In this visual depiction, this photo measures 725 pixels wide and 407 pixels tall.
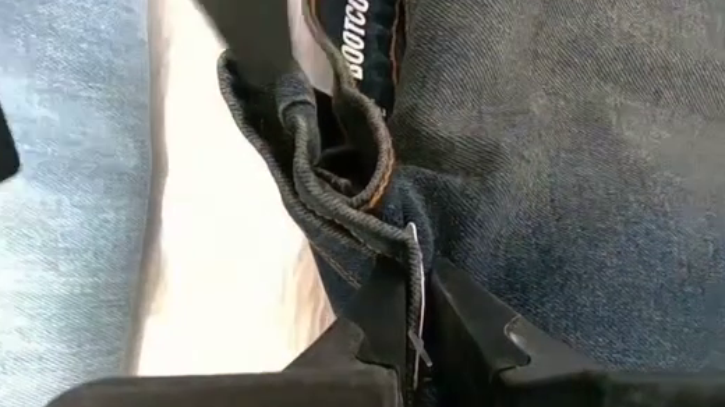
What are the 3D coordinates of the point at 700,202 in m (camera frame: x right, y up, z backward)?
(0.103, 0.000, -0.133)

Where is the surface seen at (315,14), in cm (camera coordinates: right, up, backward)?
(-1.3, 5.1, -12.3)

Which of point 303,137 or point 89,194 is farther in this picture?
point 89,194

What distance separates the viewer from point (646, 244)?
0.416 feet

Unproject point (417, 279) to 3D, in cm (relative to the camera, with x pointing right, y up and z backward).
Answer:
(1.1, -1.5, -9.1)

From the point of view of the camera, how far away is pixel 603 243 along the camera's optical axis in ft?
0.410

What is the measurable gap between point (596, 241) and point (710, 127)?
60 millimetres

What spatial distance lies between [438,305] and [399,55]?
8.0 cm

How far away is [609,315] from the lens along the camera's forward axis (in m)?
0.123

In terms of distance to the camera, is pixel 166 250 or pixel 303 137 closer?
pixel 303 137

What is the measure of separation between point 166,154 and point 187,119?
1.4 cm

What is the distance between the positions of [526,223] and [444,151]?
0.099 feet

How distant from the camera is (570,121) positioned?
0.132 m

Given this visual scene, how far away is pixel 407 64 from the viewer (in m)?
0.128

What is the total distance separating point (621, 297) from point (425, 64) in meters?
0.086

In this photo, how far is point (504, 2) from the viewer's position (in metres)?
0.133

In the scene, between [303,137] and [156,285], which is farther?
[156,285]

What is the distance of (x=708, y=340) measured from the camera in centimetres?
12.8

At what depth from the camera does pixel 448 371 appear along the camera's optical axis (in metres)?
0.078

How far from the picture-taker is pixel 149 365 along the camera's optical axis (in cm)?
15.6

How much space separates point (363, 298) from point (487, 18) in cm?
9.4
